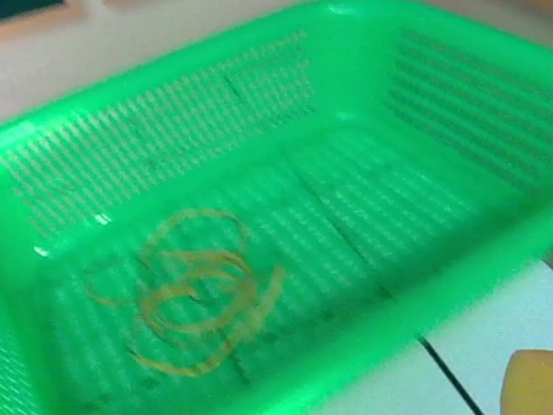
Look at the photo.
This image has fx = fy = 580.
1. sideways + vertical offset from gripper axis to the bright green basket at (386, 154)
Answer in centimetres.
It's 13.6 centimeters to the right and 10.5 centimeters down in the gripper's frame.
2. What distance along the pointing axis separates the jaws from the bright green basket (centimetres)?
Around 32.5 centimeters to go.
